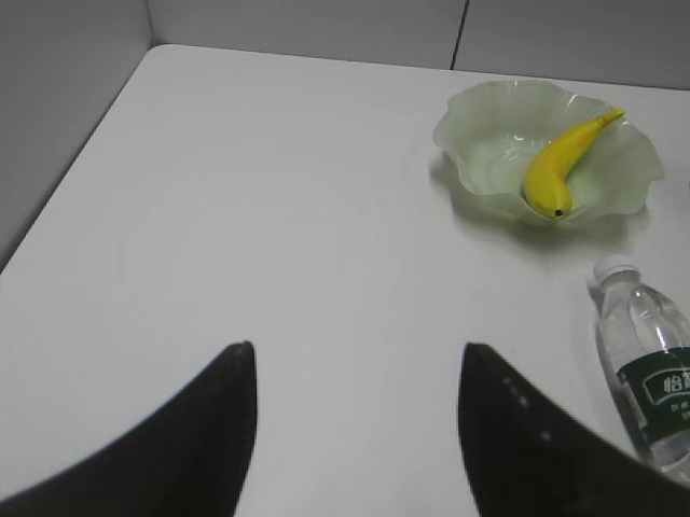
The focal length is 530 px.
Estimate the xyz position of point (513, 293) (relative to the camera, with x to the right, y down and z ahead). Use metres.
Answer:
(0.143, 0.046, 0.450)

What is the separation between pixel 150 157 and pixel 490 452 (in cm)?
51.0

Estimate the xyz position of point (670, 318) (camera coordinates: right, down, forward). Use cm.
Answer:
(23.8, 5.8, 39.3)

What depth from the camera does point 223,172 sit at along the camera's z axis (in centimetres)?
53.1

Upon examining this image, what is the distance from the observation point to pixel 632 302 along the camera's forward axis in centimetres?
40.3

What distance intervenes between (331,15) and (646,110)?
0.409 m

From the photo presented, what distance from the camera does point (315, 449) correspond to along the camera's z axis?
0.348 meters

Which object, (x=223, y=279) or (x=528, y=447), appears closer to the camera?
(x=528, y=447)

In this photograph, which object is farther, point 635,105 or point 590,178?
point 635,105

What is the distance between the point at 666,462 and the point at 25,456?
1.317 feet

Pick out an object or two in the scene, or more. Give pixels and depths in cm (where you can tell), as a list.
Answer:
- plate (480, 183)
- banana (561, 173): 50.0 cm

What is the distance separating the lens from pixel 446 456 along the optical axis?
1.154ft

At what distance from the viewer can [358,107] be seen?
629 mm

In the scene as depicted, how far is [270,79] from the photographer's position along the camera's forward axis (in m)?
0.656

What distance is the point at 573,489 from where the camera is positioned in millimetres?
67

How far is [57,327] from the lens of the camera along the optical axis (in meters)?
0.398

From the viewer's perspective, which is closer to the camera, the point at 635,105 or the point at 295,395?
the point at 295,395

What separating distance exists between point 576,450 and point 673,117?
71.2cm
